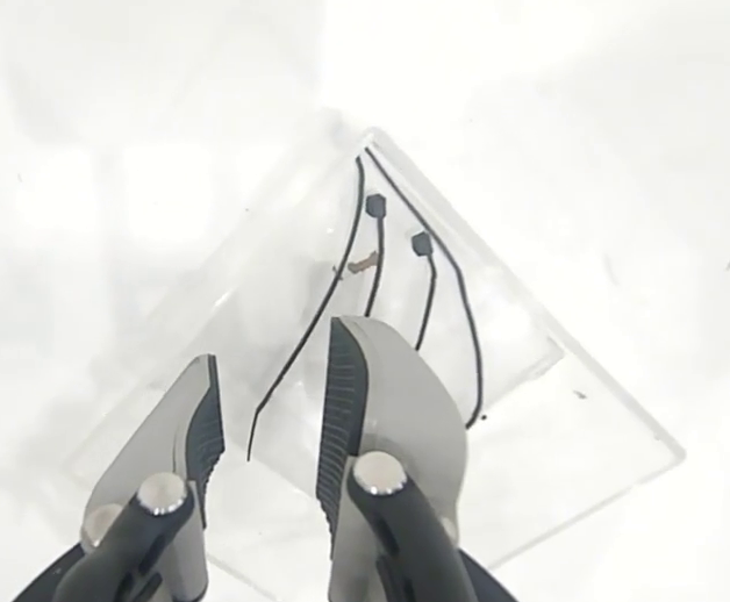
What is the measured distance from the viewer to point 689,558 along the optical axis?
19.4 cm

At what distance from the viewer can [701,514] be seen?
7.31 inches

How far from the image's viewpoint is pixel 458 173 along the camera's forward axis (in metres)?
0.131

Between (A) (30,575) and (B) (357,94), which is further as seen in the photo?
(A) (30,575)

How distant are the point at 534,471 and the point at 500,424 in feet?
0.076

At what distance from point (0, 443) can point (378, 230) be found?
0.133 metres

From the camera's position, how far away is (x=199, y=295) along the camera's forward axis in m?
0.133

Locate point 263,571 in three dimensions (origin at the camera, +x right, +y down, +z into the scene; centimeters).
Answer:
(-3.7, 10.0, 17.6)

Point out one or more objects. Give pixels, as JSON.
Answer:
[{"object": "clear tray", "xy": [594, 448]}, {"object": "zip tie", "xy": [291, 362]}]

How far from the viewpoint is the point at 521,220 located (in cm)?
13.7

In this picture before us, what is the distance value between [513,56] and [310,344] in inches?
3.14

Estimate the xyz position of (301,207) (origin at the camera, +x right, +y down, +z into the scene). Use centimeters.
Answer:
(-1.7, -2.2, 12.8)

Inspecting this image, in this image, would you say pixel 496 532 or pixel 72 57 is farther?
pixel 496 532

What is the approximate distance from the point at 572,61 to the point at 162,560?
0.127 metres

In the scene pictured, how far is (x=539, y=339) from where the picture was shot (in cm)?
15.2

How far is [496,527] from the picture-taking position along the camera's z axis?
17.9 cm

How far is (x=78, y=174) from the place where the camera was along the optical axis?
11.7 centimetres

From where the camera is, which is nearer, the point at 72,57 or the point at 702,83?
the point at 72,57
